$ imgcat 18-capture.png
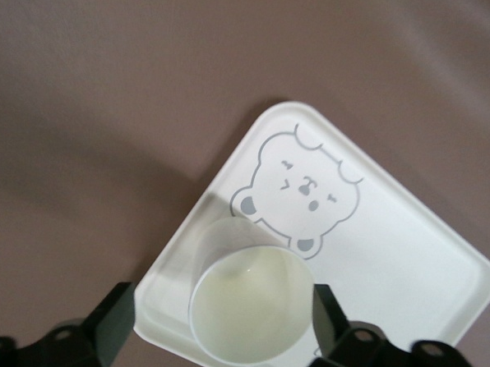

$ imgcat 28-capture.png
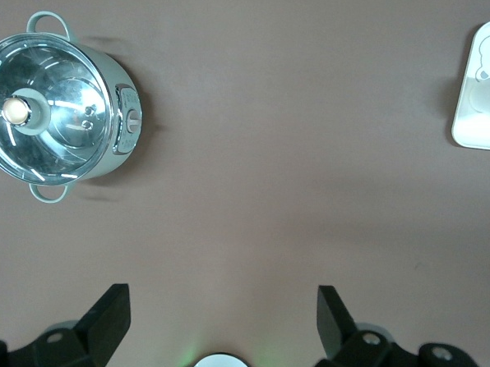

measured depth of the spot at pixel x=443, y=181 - 61.6 cm
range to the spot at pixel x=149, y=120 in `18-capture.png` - 22.4 cm
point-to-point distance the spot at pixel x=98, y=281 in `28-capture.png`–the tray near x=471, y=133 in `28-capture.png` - 81.7 cm
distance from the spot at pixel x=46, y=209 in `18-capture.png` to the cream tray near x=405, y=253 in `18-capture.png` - 29.7 cm
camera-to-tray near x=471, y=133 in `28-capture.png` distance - 58.8 cm
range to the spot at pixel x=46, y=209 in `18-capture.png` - 22.1 cm
